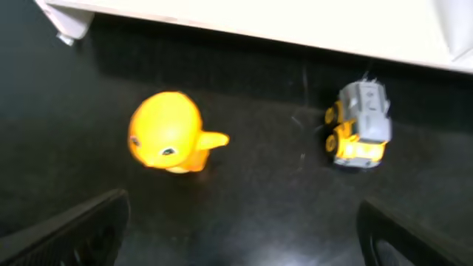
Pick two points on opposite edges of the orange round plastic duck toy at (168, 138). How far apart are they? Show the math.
Actual span ≈ 6.9 cm
Edge pixels: (143, 165), (198, 109)
Apparent span = √((198 − 143)² + (165 − 109)²) = 78 px
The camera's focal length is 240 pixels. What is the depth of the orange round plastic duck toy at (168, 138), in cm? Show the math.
Distance from the camera = focal length × actual span / apparent span = 240 × 6.9 / 78 = 21.2 cm
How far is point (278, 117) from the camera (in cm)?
35.1
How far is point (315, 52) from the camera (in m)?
0.398
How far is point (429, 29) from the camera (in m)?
0.302
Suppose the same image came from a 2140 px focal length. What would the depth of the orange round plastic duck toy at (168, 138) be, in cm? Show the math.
Distance from the camera = focal length × actual span / apparent span = 2140 × 6.9 / 78 = 189.3 cm
